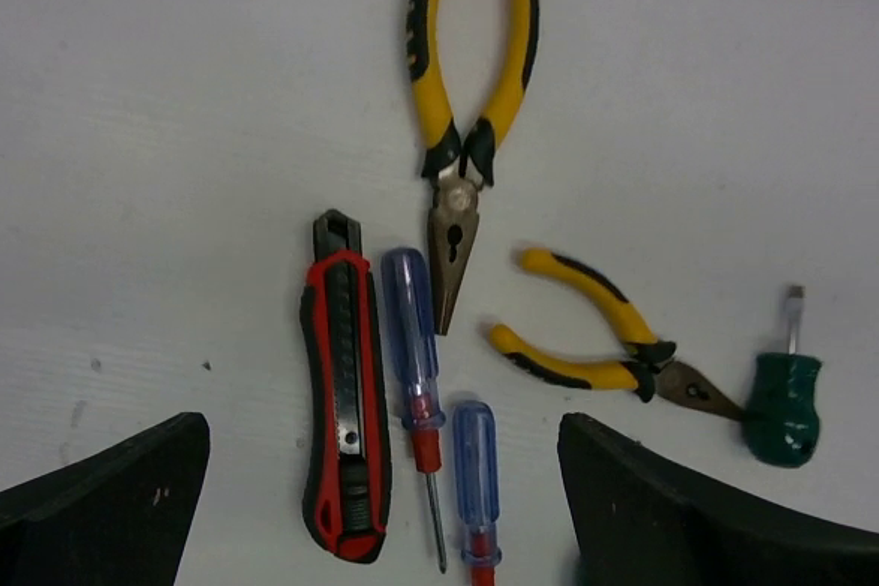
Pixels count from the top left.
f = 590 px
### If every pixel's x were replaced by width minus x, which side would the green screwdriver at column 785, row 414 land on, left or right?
left

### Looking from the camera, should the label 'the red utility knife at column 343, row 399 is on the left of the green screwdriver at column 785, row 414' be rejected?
no

